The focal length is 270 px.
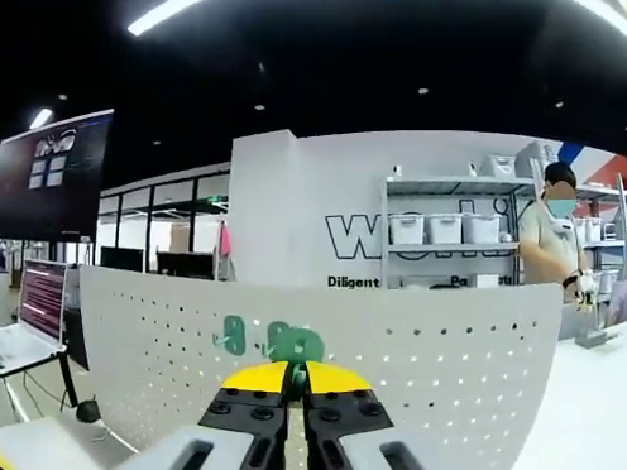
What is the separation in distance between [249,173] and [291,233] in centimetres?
82.9

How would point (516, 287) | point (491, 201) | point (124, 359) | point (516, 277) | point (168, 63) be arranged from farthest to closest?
1. point (491, 201)
2. point (516, 277)
3. point (168, 63)
4. point (124, 359)
5. point (516, 287)

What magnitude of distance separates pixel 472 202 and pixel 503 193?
39.9 centimetres

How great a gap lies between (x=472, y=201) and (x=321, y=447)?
9.800ft

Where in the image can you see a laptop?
(19, 345)

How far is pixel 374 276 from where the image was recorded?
2.63 meters

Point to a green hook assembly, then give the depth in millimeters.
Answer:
(301, 348), 120 millimeters

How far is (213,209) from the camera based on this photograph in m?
3.81

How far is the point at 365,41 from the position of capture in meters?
1.66

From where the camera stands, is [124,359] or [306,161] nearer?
[124,359]

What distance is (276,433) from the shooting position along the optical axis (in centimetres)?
5.5

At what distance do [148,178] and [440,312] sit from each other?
5.12 metres

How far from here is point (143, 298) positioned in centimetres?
29.8

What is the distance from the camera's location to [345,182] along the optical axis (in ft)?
9.20

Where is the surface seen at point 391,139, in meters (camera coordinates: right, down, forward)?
(0.870, -1.047, 2.743)

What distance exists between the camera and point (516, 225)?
90.42 inches

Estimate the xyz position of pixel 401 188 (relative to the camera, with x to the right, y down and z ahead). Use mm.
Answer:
(804, -418, 2328)

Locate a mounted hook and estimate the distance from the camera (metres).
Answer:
(234, 334), 0.258 metres

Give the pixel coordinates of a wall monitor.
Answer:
(49, 180)

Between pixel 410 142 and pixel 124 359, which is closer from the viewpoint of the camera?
pixel 124 359

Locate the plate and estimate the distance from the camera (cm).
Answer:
[416, 345], 21.5 cm

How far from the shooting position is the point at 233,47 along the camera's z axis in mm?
1686
